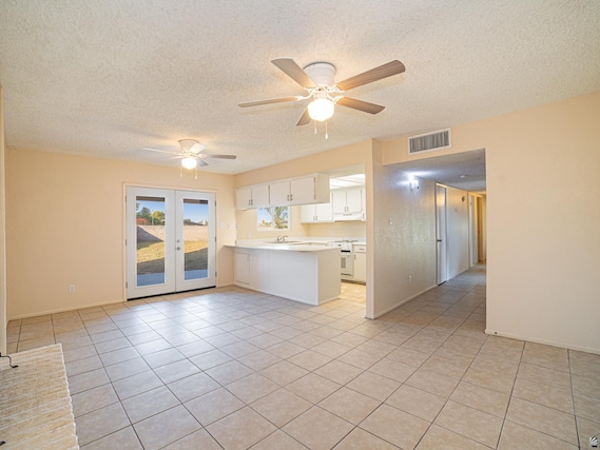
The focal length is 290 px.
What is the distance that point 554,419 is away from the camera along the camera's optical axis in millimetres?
1999

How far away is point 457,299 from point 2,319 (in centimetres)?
608

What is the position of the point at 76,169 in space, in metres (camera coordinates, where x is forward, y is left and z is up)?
(4.74, 3.74, 0.93)

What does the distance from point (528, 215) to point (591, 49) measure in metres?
1.68

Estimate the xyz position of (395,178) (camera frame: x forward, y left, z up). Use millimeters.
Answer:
(4784, -1551, 755)

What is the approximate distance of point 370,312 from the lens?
4.18 meters

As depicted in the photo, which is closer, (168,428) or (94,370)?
(168,428)

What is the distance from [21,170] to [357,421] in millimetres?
5596

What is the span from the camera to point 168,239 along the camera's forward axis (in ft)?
18.6

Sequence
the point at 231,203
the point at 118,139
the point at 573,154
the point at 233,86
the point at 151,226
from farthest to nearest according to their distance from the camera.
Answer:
the point at 231,203
the point at 151,226
the point at 118,139
the point at 573,154
the point at 233,86

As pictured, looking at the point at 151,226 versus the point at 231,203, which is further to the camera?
the point at 231,203

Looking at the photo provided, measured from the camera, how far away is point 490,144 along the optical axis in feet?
11.5

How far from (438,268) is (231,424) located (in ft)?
18.6

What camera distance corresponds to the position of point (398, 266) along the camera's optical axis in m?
4.80

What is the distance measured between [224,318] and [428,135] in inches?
149

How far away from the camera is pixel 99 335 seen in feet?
11.5

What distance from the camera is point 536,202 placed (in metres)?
3.23

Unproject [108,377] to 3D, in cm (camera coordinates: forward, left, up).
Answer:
(252, 170, -135)

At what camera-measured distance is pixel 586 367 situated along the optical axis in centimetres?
270

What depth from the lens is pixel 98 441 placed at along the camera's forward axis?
176 cm

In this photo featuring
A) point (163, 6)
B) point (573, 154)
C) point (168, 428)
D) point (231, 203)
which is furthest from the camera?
point (231, 203)

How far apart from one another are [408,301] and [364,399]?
124 inches

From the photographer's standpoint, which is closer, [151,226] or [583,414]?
[583,414]
